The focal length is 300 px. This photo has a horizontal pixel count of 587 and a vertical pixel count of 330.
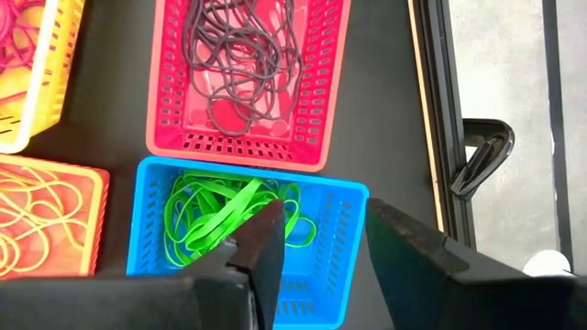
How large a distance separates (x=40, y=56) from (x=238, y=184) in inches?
5.49

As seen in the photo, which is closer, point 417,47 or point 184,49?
point 184,49

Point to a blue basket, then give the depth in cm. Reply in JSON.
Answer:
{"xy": [308, 265], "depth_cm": 26.7}

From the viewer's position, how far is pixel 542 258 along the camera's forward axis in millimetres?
1389

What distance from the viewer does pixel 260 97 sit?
24.0cm

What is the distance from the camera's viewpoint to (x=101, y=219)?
206 millimetres

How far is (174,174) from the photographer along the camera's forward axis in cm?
22.8

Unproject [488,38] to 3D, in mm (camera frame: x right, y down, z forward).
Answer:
(796, -511, 1199)

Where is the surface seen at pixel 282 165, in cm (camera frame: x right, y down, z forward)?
(-0.7, 0.0, 19.6)

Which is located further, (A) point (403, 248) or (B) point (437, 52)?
(B) point (437, 52)

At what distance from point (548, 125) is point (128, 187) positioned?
169.5 centimetres

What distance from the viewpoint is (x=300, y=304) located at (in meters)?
0.236

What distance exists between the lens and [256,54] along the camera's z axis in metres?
0.234

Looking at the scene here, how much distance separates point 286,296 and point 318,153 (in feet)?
0.401

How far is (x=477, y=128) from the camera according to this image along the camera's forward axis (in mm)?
291

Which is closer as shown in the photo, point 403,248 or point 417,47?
point 403,248

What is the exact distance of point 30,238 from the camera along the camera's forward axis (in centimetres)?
21.5

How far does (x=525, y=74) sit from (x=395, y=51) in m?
1.376

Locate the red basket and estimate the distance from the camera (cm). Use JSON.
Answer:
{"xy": [248, 74], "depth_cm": 23.6}
